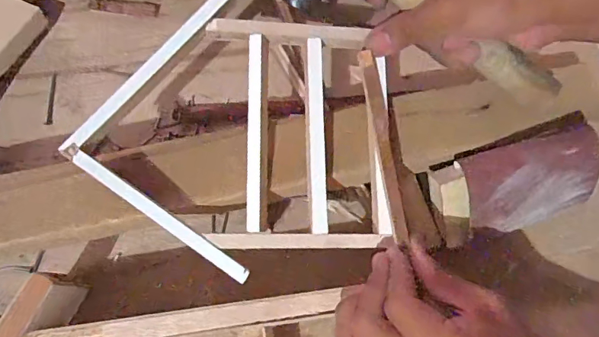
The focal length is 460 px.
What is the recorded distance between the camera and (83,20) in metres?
0.419

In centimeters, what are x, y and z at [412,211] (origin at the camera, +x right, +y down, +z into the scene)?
(9.3, 3.5, 37.3)

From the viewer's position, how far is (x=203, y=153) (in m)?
0.320

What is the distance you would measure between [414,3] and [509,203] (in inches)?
6.27

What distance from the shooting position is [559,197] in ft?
1.086

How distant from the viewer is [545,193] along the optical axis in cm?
32.8

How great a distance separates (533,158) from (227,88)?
0.833 ft

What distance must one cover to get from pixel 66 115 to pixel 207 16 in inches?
6.71

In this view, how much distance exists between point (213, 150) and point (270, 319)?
0.396 ft

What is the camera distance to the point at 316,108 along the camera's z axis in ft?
1.046

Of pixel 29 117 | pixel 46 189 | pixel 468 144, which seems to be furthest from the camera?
pixel 29 117

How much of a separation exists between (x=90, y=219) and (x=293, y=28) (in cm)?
18.9

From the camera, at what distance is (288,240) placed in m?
0.297

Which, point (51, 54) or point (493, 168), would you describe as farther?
point (51, 54)

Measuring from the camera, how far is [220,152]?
0.321 m

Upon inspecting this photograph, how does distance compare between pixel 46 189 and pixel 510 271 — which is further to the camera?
pixel 510 271

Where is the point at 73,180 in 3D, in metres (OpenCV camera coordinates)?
(-0.152, 0.008, 0.307)

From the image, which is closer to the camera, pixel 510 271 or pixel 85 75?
pixel 510 271

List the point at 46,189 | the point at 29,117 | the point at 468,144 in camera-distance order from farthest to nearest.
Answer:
the point at 29,117
the point at 468,144
the point at 46,189

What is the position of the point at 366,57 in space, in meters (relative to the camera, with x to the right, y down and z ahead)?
(0.046, -0.077, 0.316)

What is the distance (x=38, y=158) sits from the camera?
378 millimetres

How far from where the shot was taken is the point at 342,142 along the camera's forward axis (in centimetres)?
34.3

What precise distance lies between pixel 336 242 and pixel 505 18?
0.187m
